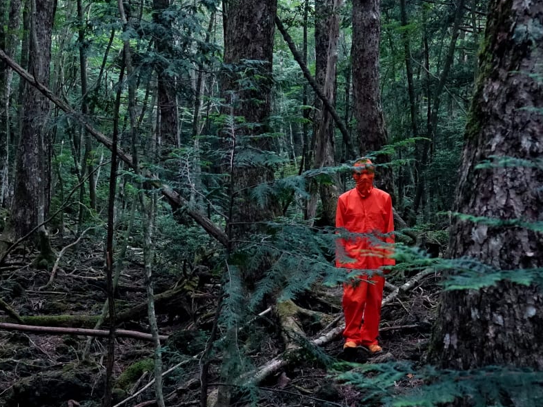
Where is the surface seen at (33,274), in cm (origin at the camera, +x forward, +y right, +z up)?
(1034, -430, -129)

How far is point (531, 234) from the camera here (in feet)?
8.16

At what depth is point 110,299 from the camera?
478 cm

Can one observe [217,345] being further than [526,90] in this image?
Yes

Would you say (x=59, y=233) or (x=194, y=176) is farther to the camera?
(x=59, y=233)

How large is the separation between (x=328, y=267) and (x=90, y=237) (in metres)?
10.7

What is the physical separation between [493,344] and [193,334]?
157 inches

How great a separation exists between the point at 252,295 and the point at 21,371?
4.99m

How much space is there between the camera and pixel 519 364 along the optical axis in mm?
2479

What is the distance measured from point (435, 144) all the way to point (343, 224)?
12.6m

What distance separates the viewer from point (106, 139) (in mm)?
5367

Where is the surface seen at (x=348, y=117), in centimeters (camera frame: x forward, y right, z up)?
(2363, 303, 338)

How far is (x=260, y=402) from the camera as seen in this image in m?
5.55

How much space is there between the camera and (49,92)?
4.79m

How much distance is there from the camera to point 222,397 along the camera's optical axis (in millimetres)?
4453

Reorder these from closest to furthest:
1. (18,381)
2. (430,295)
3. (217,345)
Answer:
(217,345)
(18,381)
(430,295)

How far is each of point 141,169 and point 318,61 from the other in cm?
1101

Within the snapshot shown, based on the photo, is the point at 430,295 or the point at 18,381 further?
the point at 430,295

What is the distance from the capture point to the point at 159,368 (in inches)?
159

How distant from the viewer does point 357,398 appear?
553 cm

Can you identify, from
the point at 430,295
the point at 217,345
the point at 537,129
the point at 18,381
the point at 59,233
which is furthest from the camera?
the point at 59,233

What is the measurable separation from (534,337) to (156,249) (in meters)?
7.57

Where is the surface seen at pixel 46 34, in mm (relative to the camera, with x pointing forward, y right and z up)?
(11594, -4493, 3381)
